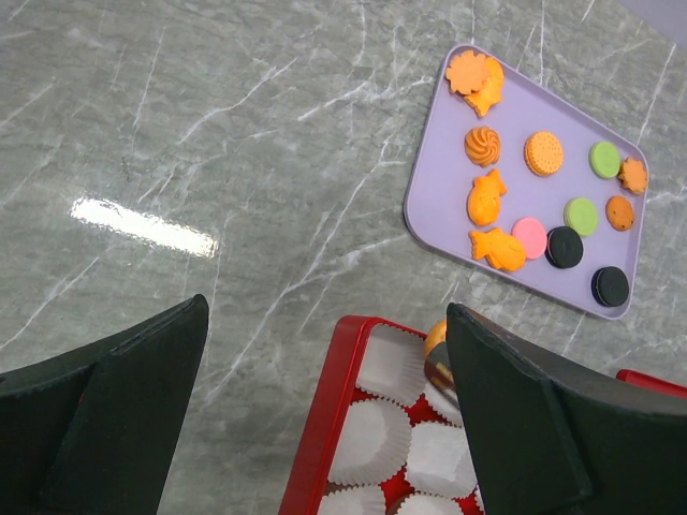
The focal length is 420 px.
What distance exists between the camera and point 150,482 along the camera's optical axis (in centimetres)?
10.7

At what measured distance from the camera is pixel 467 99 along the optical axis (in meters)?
0.427

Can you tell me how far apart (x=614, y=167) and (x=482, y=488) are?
50.7cm

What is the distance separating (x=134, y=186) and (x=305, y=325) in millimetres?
172

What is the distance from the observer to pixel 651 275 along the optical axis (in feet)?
1.696

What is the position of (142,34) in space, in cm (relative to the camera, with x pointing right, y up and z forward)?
(-15.8, 17.8, 32.9)

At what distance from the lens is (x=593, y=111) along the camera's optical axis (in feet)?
1.662

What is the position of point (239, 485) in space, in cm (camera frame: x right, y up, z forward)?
(-7.9, -17.5, 32.4)

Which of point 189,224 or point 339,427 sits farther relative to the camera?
point 189,224

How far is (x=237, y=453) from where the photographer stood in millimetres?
325

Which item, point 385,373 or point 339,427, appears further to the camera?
point 385,373

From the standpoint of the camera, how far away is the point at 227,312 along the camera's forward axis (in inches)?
13.08

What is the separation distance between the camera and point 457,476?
0.365 metres

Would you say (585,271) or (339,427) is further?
(585,271)

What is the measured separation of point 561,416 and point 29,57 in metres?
0.389

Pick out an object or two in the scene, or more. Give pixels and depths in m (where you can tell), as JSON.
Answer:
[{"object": "purple tray", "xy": [526, 107], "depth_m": 0.464}, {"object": "cookies", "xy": [485, 202], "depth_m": 0.413}, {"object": "orange cookie", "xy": [435, 336]}]

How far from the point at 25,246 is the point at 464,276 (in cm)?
36.5

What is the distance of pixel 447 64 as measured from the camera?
0.419 m
